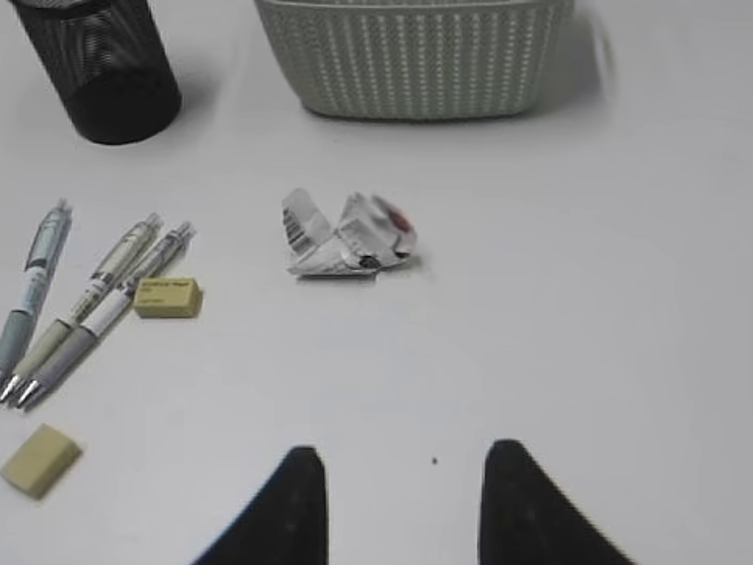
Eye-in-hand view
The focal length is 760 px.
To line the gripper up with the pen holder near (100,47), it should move 17.5 centimetres to the left and 4.5 centimetres up.
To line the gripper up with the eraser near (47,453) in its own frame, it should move 16.7 centimetres to the left and 12.6 centimetres down.
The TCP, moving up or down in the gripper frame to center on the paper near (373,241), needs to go 5.0 centimetres down.
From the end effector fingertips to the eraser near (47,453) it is 30.3 centimetres.
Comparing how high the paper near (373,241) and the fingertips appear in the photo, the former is higher.
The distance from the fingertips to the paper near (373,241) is 31.9 centimetres.
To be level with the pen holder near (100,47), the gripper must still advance 40.1 centimetres.
